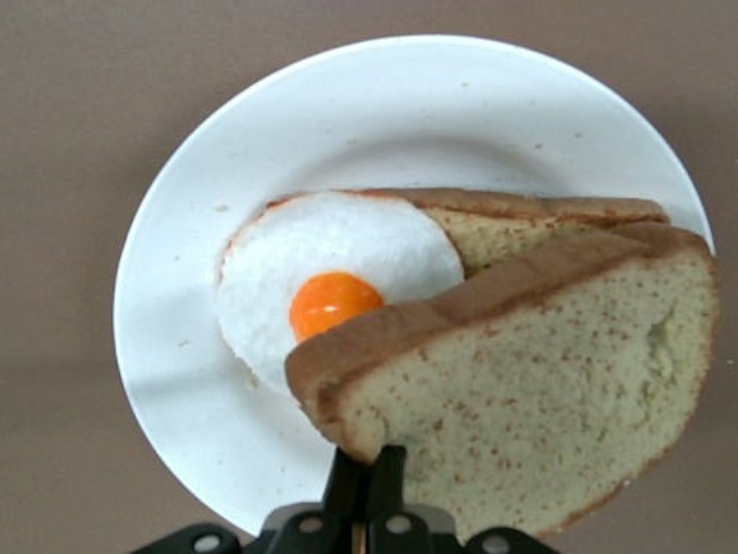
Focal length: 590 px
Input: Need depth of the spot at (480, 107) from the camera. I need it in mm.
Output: 196mm
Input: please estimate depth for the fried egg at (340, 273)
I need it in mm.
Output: 209mm
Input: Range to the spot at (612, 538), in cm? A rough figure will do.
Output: 31cm
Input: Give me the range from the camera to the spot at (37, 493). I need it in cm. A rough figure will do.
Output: 29cm
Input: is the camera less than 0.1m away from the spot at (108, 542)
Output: no
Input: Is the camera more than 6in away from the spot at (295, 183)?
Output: yes
